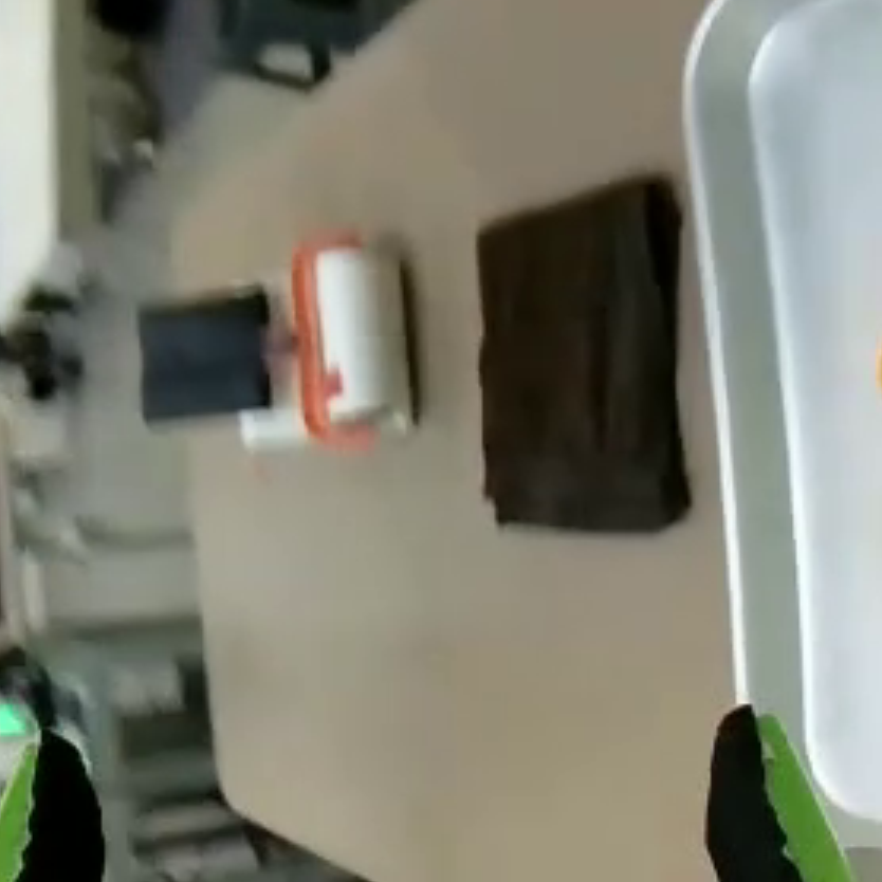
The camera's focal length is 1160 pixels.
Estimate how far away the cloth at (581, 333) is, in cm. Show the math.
True size ≈ 16.5 cm
Endpoints: (577, 200), (588, 530)
Size in the image = √((588 - 577)² + (530 - 200)²) = 330 px
Distance from the camera = focal length × true size / size in the image = 1160 × 16.5 / 330 = 58.0 cm
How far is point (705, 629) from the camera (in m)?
0.508
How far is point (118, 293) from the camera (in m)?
4.280
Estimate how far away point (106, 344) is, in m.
4.488
